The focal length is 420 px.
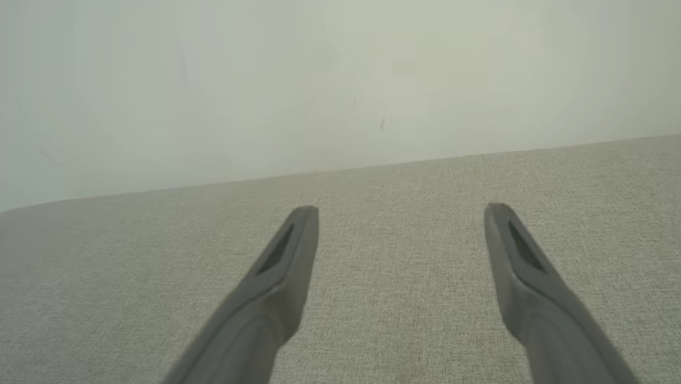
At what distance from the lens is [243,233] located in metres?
0.382

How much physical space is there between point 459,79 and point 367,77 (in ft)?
0.419

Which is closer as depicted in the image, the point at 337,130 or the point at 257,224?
the point at 257,224

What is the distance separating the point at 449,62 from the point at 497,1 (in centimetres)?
9.4

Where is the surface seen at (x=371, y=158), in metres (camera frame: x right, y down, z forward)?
(0.048, -0.052, 0.636)

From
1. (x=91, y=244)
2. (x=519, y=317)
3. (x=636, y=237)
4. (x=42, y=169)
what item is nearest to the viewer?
(x=519, y=317)

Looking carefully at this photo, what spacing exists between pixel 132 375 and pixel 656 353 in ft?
0.963

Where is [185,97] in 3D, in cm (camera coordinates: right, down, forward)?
(-22.8, -14.1, 67.5)

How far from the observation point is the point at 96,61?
689 millimetres

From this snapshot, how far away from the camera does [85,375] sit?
0.908 ft

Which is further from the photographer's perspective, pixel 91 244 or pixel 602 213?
pixel 91 244

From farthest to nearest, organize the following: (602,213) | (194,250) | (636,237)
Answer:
(194,250)
(602,213)
(636,237)

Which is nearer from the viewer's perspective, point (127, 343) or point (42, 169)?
point (127, 343)

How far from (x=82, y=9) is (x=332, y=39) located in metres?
0.367

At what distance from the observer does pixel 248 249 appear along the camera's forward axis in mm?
354

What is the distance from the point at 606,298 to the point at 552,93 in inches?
15.32

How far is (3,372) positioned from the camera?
300mm

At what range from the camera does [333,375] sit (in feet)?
0.731

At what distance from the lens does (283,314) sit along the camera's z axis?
0.088m

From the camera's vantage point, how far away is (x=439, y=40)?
1.761ft

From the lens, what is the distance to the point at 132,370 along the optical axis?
10.60 inches

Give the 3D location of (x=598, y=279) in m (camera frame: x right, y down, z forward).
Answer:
(0.155, 0.053, 0.225)

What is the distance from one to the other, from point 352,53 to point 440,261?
0.385 meters
